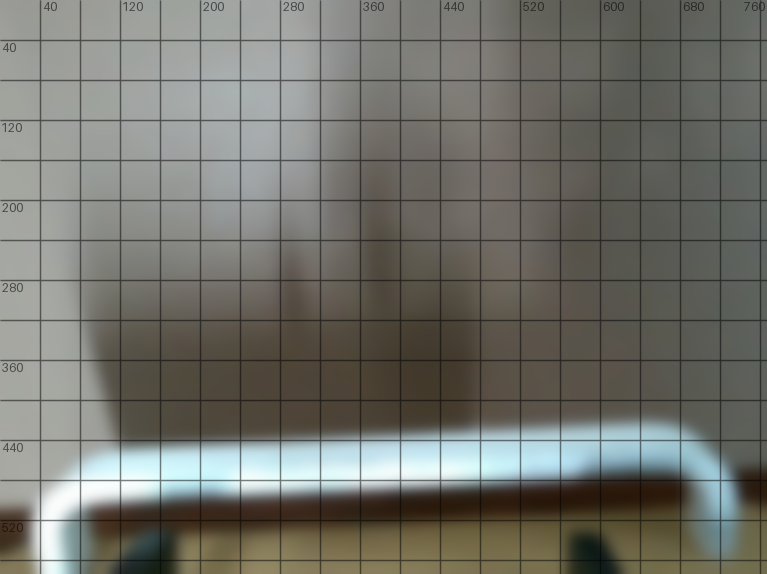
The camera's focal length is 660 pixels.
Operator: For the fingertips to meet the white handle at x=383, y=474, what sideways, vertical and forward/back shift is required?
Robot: 0.3 cm right, 2.3 cm up and 0.9 cm back.
